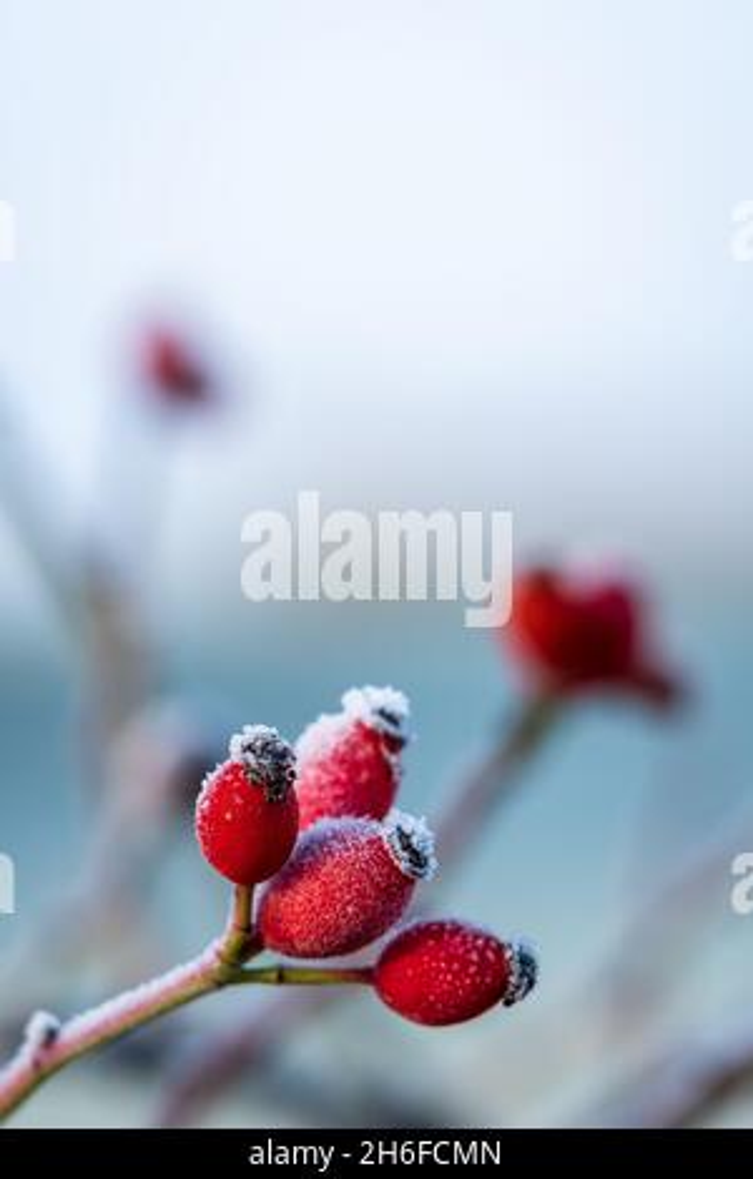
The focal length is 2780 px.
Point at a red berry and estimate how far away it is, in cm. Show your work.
Location: (345, 886)
Edges: (264, 941), (425, 829)
Size in pixels = √((425 − 264)² + (941 − 829)²) = 196 px
True size ≈ 2.1 cm
Distance from the camera = focal length × true size ÷ size in pixels = 2780 × 2.1 ÷ 196 = 29.8 cm
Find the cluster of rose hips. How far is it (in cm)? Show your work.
Location: (350, 861)
Edges: (242, 733), (478, 1014)
Size in pixels = √((478 − 242)² + (1014 − 733)²) = 367 px
True size ≈ 4.0 cm
Distance from the camera = focal length × true size ÷ size in pixels = 2780 × 4.0 ÷ 367 = 30.3 cm
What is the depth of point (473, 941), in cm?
30.5
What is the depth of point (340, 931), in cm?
29.8
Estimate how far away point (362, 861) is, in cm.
29.7
